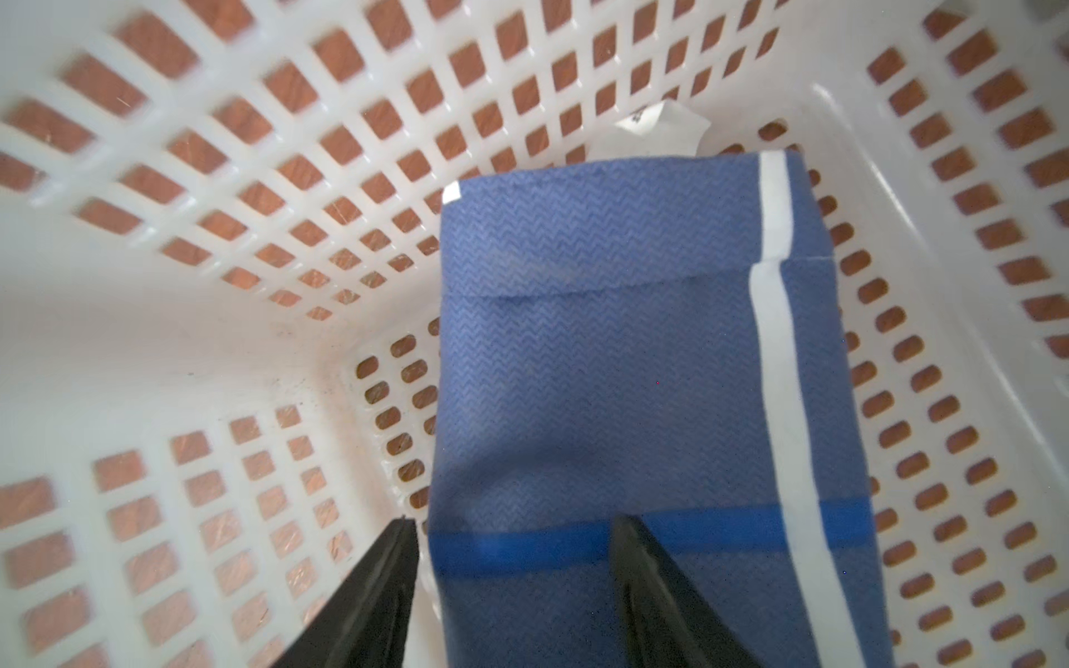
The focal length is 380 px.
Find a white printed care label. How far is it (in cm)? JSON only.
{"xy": [662, 128], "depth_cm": 12.2}
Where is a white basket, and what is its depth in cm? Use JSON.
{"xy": [926, 230], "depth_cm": 11.4}
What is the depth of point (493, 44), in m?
0.080
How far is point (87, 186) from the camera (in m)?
0.066
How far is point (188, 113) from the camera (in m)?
0.065
